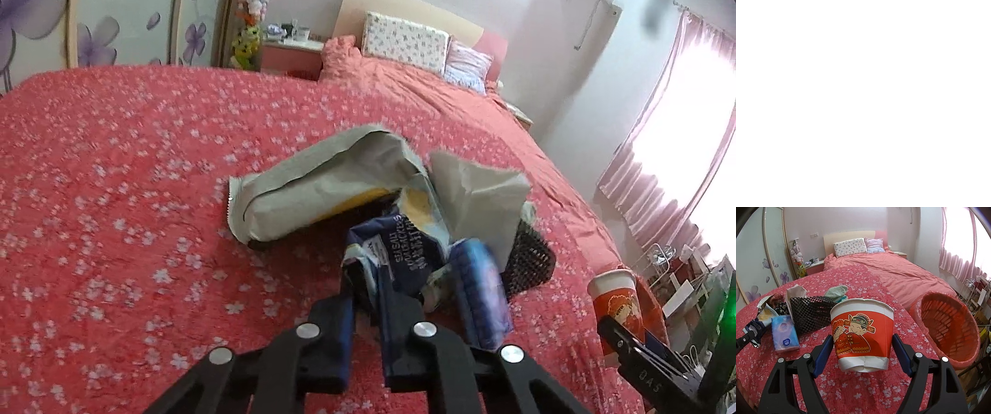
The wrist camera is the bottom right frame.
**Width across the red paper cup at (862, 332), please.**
6.7 centimetres

